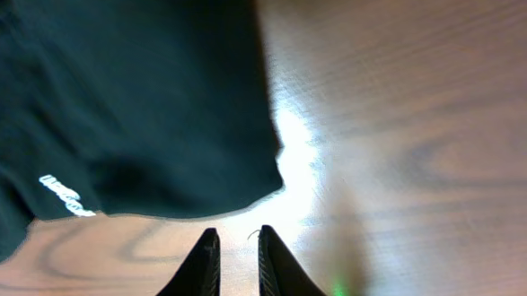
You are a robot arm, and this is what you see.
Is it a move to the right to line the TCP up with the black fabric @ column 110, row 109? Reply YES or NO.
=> NO
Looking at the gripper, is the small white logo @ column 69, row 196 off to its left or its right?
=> left
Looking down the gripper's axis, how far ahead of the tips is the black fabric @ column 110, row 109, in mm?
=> Still 75 mm.
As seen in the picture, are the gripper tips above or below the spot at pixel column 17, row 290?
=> In the picture, the gripper tips are above the spot at pixel column 17, row 290.
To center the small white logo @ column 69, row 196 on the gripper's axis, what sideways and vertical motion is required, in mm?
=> You'd move 113 mm to the left and 43 mm down.
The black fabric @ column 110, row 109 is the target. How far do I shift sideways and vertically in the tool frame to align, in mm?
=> The sideways and vertical offset from the gripper's axis to the black fabric @ column 110, row 109 is 67 mm to the left and 23 mm up.
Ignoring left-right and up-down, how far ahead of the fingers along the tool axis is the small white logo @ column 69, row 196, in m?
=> 0.090 m or so.
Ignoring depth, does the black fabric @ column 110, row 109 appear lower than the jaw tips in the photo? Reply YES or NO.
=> NO.
